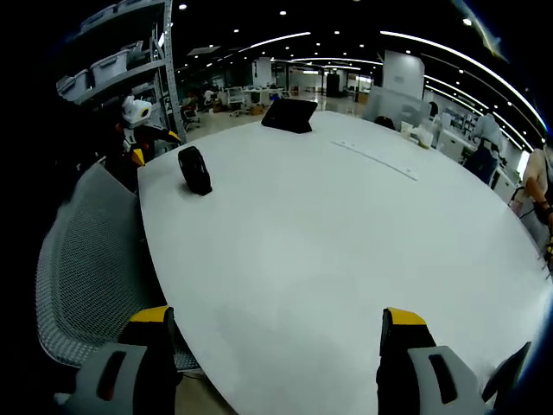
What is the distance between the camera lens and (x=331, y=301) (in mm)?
191

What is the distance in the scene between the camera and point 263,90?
11.024 ft

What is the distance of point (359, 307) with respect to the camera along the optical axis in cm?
18.1

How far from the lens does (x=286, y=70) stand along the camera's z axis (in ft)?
14.504

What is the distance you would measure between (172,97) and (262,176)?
94.2cm

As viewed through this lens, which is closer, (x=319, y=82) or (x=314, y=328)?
(x=314, y=328)

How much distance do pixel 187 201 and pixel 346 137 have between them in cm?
58.6

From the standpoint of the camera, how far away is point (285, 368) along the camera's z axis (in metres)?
0.137

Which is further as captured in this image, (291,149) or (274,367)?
(291,149)

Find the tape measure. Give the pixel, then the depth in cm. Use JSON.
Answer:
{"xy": [194, 169], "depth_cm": 33.7}

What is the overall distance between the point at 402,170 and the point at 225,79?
18.716 ft

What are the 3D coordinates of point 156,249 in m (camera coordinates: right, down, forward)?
(-0.202, 0.051, 0.254)

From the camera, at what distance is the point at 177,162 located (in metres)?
0.495

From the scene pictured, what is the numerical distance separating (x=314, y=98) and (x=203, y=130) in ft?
12.249

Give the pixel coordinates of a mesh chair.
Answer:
(82,285)

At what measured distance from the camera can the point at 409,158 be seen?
50.5cm

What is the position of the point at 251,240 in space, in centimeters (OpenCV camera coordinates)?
(-3.8, 3.2, 26.2)

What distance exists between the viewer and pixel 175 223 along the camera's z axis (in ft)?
0.971

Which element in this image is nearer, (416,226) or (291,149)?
(416,226)
